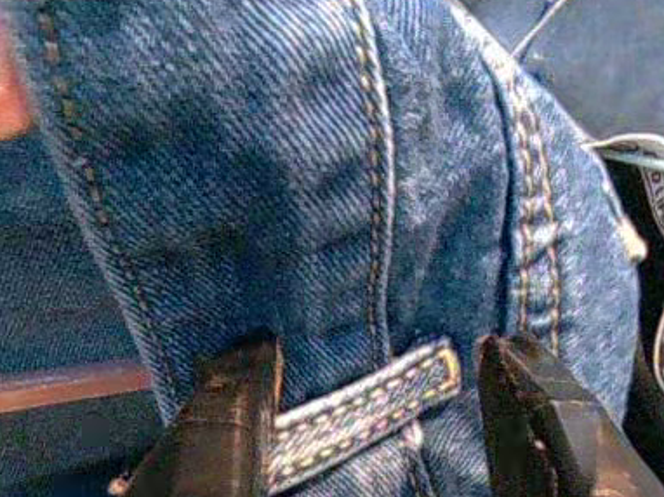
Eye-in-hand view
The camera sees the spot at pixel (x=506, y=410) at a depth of 3.7 inches.
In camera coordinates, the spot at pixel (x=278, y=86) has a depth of 3.7 inches.
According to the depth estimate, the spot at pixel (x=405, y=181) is 4.4 inches from the camera.
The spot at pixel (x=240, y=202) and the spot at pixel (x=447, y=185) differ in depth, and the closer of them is the spot at pixel (x=240, y=202).
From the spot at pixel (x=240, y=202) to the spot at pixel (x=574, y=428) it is 2.0 inches.
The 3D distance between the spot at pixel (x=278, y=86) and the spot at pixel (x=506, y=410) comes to 2.1 inches.
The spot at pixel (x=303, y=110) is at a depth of 3.8 inches.
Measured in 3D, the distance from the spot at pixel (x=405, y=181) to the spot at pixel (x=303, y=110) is 0.9 inches.
